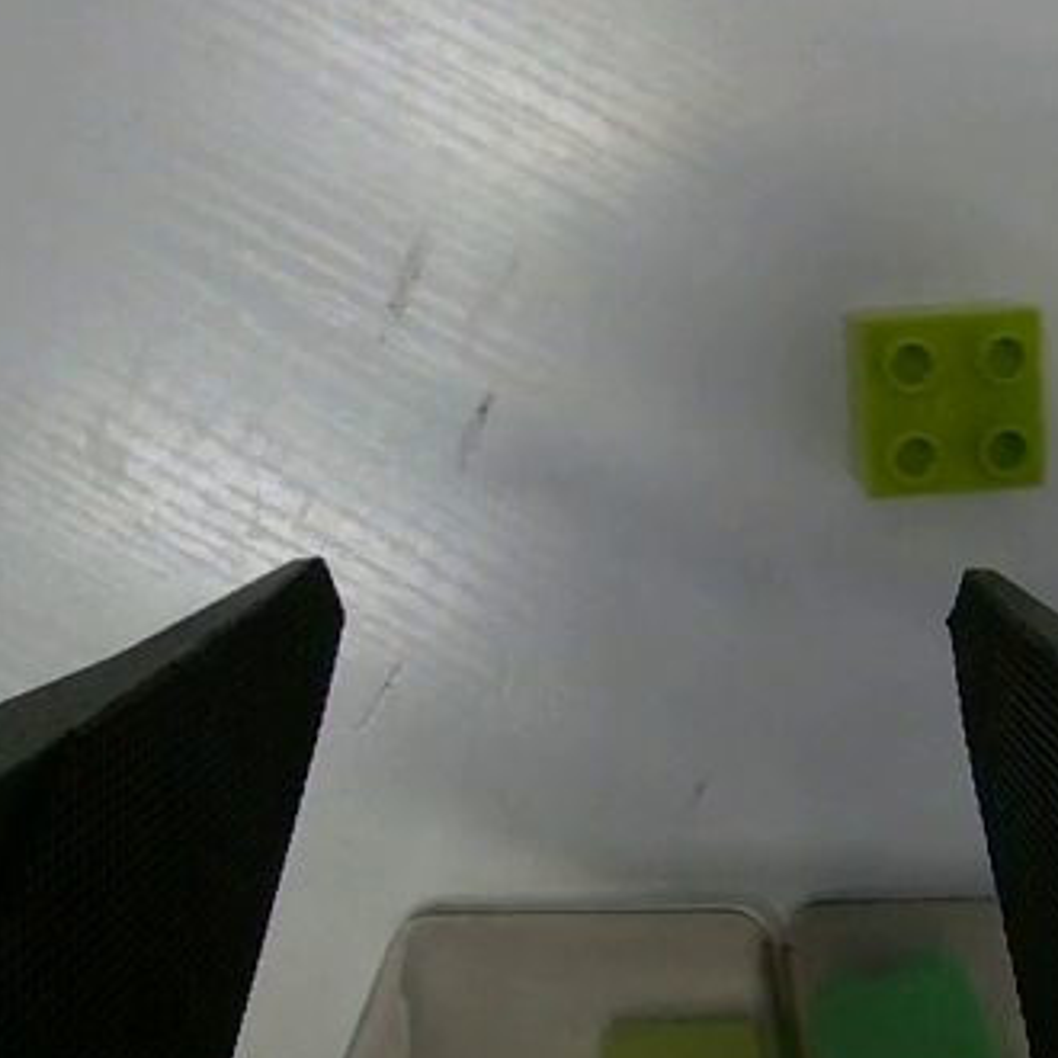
> For the tray near (508, 1011) and the loose yellow-green lego near (950, 399), whose distance to the camera is larger?
Options: the tray | the loose yellow-green lego
the tray
> How wide is the loose yellow-green lego near (950, 399), so I know how far to open the claw?
Options: 3.3 cm | 1.7 cm | 0.9 cm
3.3 cm
